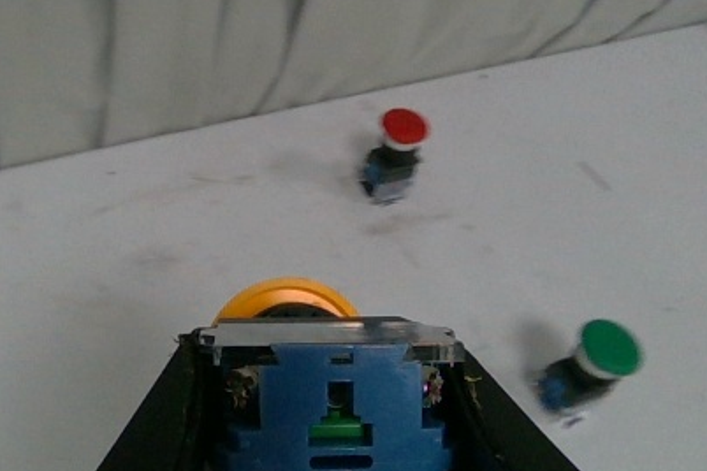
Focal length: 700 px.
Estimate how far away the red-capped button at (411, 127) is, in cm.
54.1
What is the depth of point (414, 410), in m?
0.085
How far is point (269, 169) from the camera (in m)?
0.592
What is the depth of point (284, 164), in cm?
59.9
